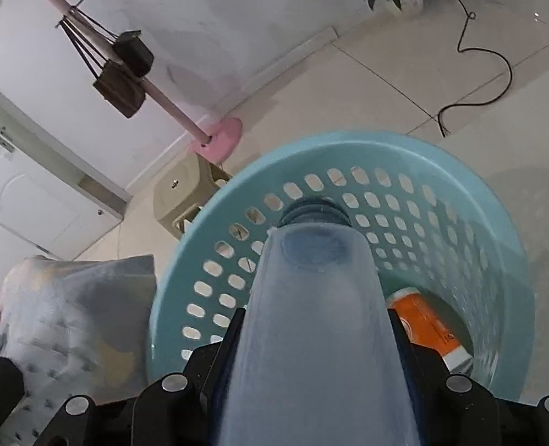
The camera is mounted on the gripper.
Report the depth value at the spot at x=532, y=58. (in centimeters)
Looks like 87.5 cm.
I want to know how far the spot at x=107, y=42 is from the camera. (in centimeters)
114.4 cm, roughly.
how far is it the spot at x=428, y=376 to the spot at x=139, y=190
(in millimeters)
Somewhere around 2125 mm.
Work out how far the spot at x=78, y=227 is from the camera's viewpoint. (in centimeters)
Depth: 196.8 cm.
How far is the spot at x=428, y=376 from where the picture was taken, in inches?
The camera is 3.0 in from the spot at x=428, y=376.
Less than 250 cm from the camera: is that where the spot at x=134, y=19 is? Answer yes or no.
yes
